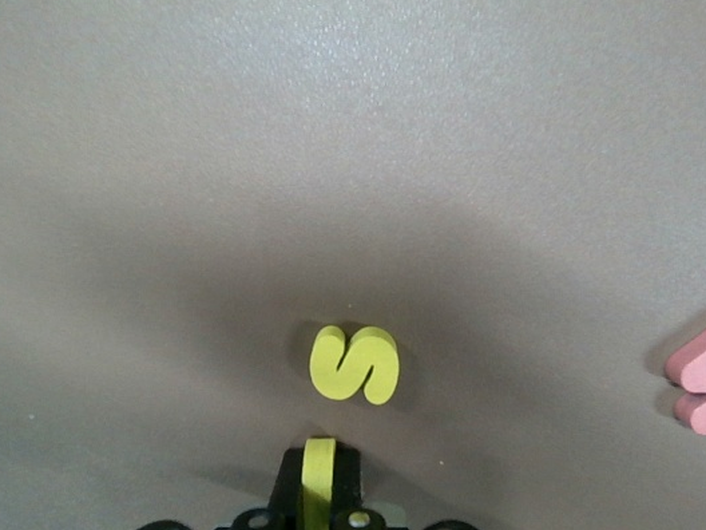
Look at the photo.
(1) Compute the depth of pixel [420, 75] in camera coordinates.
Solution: 5.2 in
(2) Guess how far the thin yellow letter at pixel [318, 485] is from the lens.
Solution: 5.4 in
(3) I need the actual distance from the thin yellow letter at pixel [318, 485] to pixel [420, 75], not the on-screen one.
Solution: 4.4 in
